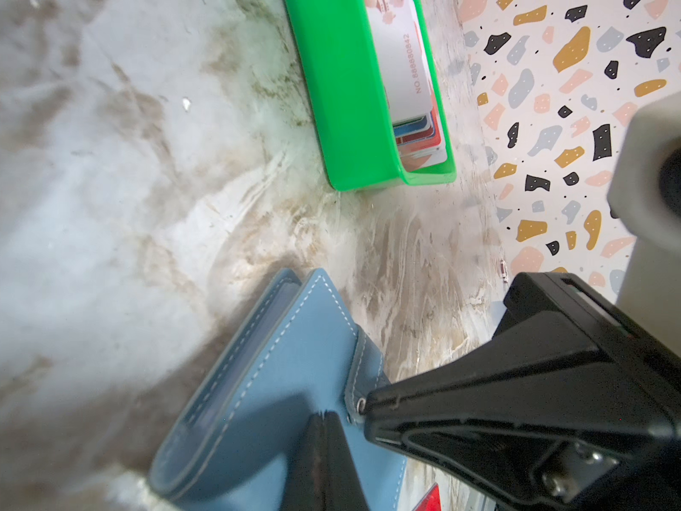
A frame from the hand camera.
Up or down, going by the wrist camera, to point the end effector at the card holder at x=278, y=377? Reply in plain English.
In the picture, up.
I need the approach-axis distance from the fingertips to the bright green tray at x=332, y=25. Answer in m. A rough figure will do. Reply in plain English.
Estimated 0.09 metres.
Left or right: where is the card holder at x=278, y=377 relative to the jaws? Reply in plain English.
From what I can see, left.
How far must the end effector travel sideways and vertically to aim directly at the bright green tray at x=332, y=25? Answer in m. A rough figure will do. Reply in plain English.
Needs 0.00 metres right and 0.12 metres up to point at the bright green tray at x=332, y=25.
How far back from the lens is the card holder at x=278, y=377? Answer in m. A rough figure will do. Reply in plain English.
About 0.08 metres from the camera.
